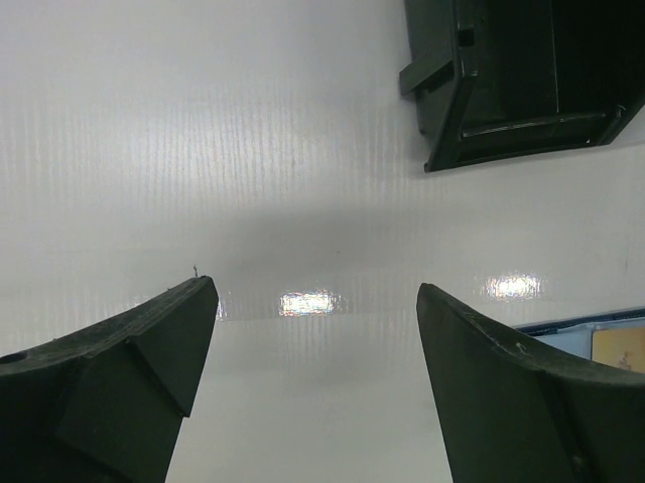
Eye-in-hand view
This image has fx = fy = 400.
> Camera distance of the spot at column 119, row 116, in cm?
It's roughly 22.6 centimeters from the lens.
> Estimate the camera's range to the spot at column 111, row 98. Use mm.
224 millimeters, roughly.
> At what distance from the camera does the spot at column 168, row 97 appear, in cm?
About 22.9 centimeters from the camera.
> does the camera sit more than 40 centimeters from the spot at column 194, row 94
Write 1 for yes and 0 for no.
0
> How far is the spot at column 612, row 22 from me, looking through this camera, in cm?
Its depth is about 21.2 centimeters.
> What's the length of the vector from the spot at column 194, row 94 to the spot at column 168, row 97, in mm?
I get 14 millimeters.
